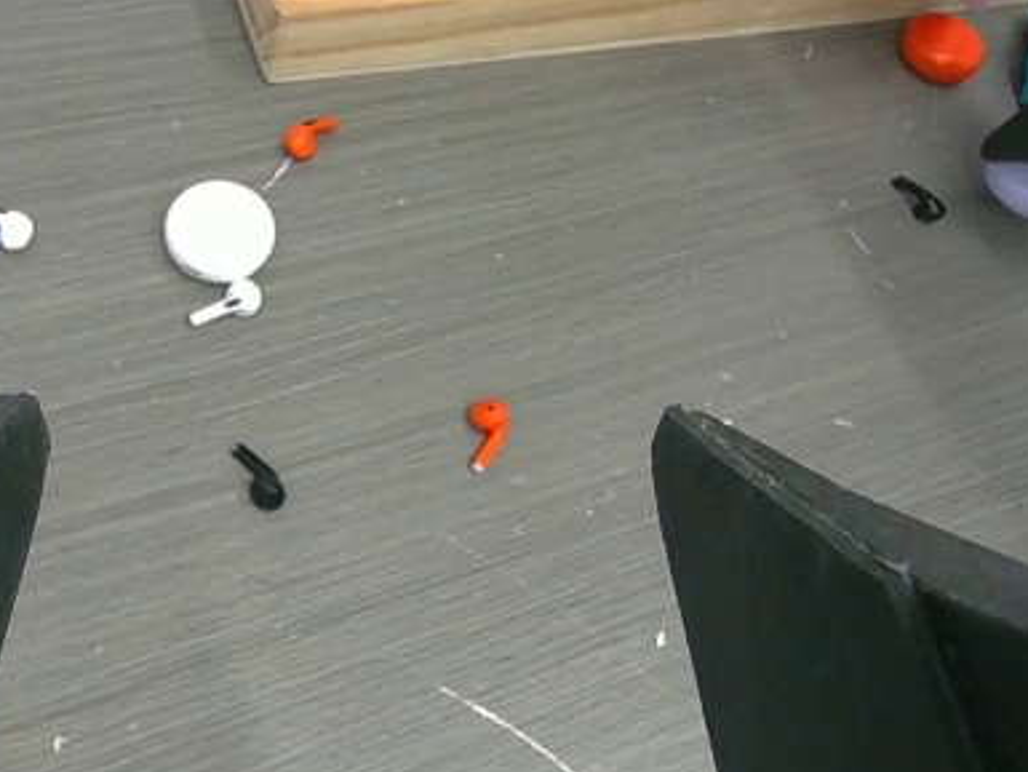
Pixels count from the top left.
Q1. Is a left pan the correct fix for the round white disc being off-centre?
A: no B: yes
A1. B

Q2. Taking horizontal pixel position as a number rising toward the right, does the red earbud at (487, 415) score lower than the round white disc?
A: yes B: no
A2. B

